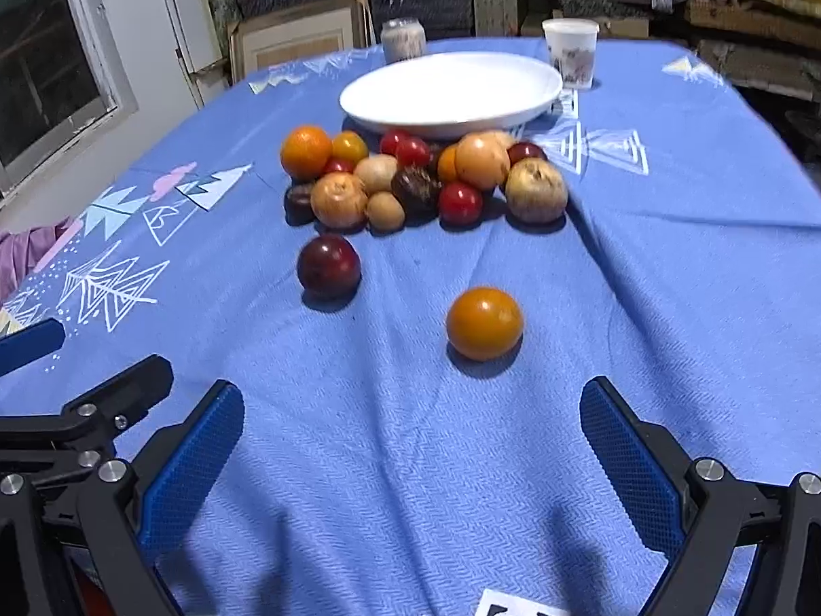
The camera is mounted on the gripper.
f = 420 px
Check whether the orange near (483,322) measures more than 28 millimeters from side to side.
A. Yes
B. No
A. Yes
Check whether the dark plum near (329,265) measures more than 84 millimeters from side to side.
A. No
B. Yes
A. No
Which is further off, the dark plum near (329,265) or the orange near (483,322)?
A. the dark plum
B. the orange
A. the dark plum
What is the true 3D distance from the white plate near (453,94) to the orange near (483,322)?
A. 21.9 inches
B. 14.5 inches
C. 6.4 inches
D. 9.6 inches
B. 14.5 inches
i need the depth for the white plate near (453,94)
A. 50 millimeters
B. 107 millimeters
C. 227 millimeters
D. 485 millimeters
D. 485 millimeters
